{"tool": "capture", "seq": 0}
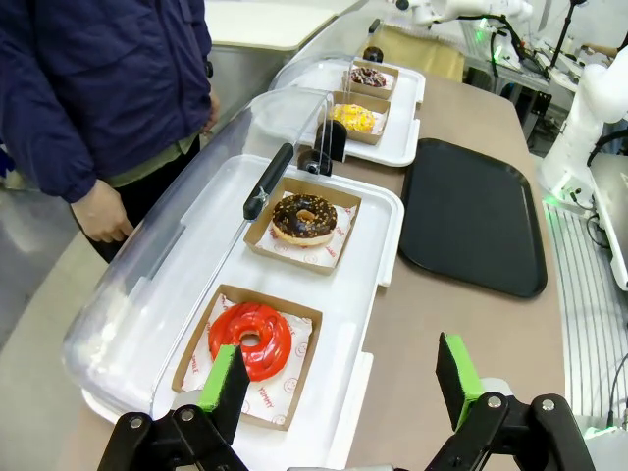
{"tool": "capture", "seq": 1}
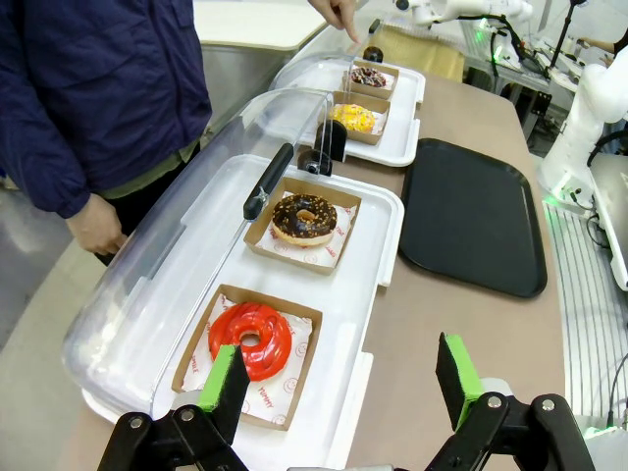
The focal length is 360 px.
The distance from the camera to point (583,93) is 68.9 centimeters.
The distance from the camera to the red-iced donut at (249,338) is 38.9 centimeters.
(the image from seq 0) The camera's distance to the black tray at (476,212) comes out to 58.6 centimeters.
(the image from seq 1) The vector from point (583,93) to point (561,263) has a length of 45.9 centimeters.
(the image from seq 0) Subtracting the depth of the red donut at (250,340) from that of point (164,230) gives 7.9 centimeters.
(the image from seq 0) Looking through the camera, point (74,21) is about 34.2 centimeters away.
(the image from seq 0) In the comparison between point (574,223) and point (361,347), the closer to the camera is point (361,347).
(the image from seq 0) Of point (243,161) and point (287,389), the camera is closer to point (287,389).
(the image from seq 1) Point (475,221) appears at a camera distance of 57.0 centimeters.
